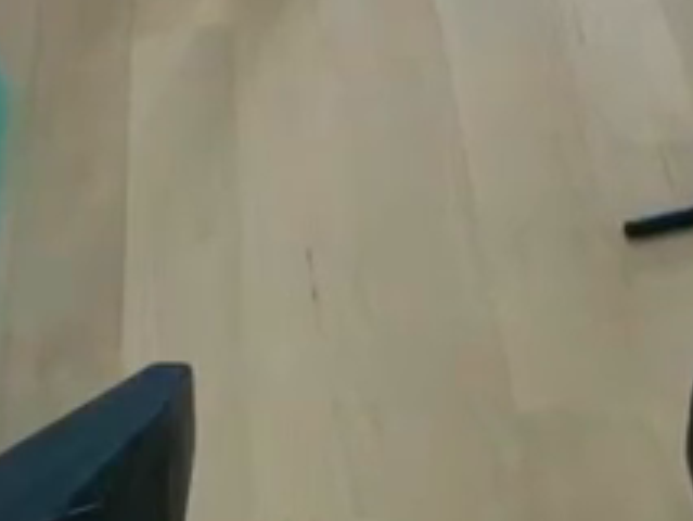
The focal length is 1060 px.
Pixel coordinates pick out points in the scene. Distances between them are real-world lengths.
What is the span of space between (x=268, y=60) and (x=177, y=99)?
4.4cm

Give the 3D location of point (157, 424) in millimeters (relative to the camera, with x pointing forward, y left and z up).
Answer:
(91, 16, -14)

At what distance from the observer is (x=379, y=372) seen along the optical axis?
0.378 meters

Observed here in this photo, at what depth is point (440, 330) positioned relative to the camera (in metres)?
0.384

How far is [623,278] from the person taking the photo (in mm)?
384

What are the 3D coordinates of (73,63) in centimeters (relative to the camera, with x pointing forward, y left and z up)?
(48.0, 12.6, 9.1)

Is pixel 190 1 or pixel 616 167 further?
pixel 190 1

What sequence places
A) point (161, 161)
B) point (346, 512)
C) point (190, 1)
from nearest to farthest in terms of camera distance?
1. point (346, 512)
2. point (161, 161)
3. point (190, 1)

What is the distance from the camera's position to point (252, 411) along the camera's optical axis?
1.237ft

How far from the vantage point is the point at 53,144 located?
0.456 metres

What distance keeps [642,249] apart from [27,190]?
252 millimetres

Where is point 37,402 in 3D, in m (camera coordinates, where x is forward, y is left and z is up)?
(0.391, 0.115, -0.052)

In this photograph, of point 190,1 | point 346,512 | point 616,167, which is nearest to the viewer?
point 346,512

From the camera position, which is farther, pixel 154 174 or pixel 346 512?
pixel 154 174

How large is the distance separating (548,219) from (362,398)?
0.327ft

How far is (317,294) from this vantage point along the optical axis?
0.398 m

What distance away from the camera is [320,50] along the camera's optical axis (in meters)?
0.462

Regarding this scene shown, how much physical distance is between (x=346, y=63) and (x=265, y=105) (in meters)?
0.040

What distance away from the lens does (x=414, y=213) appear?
411mm

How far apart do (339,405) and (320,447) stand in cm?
1.7

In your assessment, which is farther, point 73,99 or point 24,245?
point 73,99

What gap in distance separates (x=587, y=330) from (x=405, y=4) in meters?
0.178

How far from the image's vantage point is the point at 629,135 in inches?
16.38
